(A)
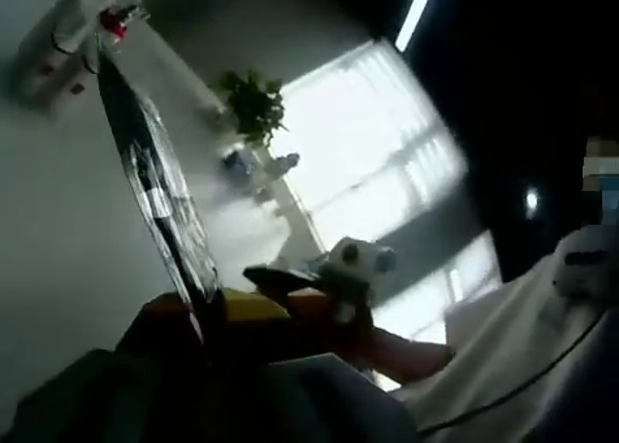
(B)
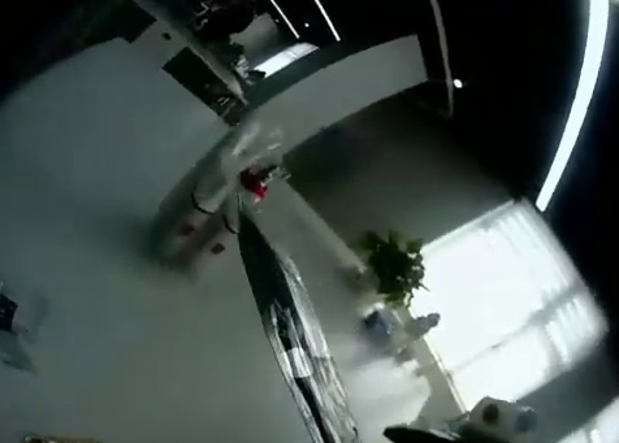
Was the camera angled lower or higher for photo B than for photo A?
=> Higher
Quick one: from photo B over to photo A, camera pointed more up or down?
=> Down
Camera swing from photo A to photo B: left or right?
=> Left
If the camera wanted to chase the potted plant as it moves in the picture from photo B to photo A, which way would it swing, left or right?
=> Left
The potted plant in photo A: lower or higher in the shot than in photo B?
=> Higher
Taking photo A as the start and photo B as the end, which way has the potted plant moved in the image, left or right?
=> Right
